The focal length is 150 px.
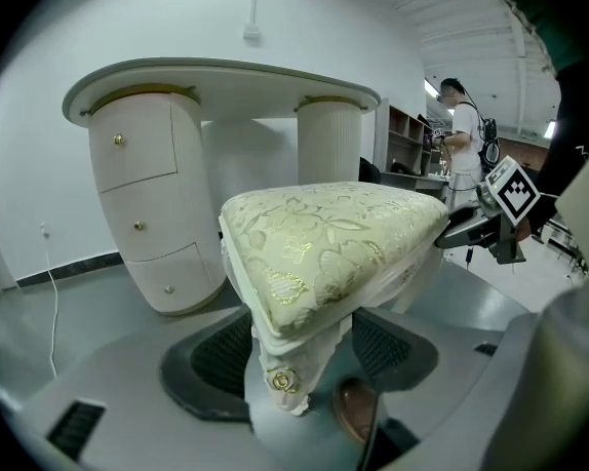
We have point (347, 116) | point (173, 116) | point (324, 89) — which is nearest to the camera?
point (173, 116)

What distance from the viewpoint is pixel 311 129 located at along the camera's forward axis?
52.1 cm

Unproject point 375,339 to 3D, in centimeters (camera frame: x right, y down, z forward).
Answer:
(4.0, 5.3, 6.4)

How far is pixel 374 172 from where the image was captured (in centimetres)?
86.1

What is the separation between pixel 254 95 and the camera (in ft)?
1.317

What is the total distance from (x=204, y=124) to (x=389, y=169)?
59.89 inches

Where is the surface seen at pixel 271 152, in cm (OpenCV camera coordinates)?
(-13.6, -48.2, 82.8)

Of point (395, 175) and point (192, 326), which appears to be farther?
point (395, 175)

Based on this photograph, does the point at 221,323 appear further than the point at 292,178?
No

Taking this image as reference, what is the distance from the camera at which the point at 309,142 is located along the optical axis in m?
0.550

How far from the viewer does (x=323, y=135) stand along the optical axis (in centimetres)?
52.1

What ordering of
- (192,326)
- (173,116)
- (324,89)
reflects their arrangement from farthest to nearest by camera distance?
(324,89), (173,116), (192,326)

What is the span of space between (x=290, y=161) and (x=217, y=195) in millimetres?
476

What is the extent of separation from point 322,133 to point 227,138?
0.506 m

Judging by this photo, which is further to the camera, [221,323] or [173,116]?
[173,116]

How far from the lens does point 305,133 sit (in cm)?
54.7

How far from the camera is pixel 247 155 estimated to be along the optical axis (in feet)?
2.547

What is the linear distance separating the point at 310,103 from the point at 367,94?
21.3cm

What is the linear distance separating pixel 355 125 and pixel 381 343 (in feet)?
2.290

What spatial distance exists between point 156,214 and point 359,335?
1.611ft

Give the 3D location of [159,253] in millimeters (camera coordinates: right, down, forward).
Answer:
(-379, 53, 358)

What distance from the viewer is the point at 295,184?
37.64 inches

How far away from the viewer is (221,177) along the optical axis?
76.4 cm
